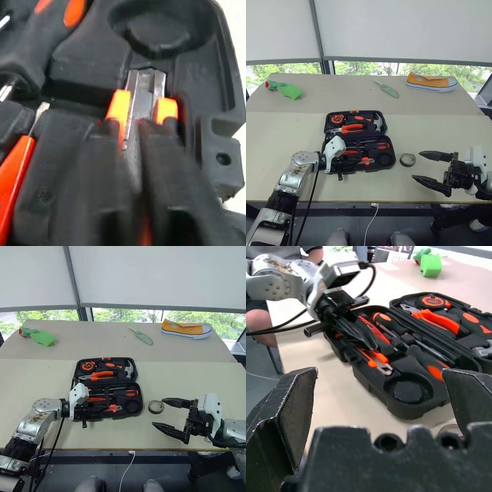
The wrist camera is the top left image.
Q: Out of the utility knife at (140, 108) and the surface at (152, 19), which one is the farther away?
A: The surface at (152, 19)
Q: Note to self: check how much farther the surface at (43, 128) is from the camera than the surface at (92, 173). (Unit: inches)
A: Approx. 1.3 inches
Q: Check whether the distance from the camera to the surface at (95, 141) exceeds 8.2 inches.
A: Nope
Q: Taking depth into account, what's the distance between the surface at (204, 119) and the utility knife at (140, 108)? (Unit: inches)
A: Approx. 1.0 inches
